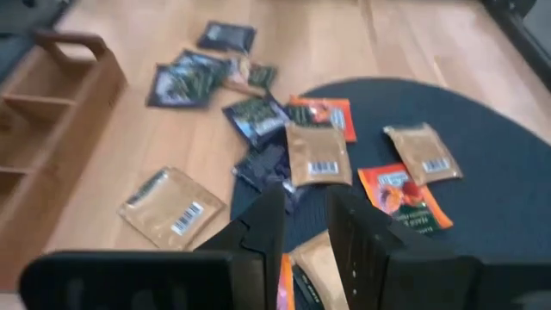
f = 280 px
How far from the camera would you say the spot at [318, 105] is (centimetres)? Number only.
34.2

How far from the camera would you say the spot at [229, 34] is (centimetres)? Number only.
41.6

How far from the camera would you say the spot at [394, 139] is (centimetres)? Number only.
31.3

How far from the camera would you say the spot at [103, 74] is (centimetres)? Number only.
29.8

How far from the camera would you say the spot at [546, 228] is (centimetres)? Number only.
27.2

How far from the camera would you say the spot at [433, 192] is (centimetres)? Number only.
28.7

What's the distance between the spot at [546, 228] and the spot at [318, 105] (centimetres)? Number only.
26.0

how far apart the spot at [83, 221] and the spot at [433, 192]
In centimetres, please. Number only.
33.8

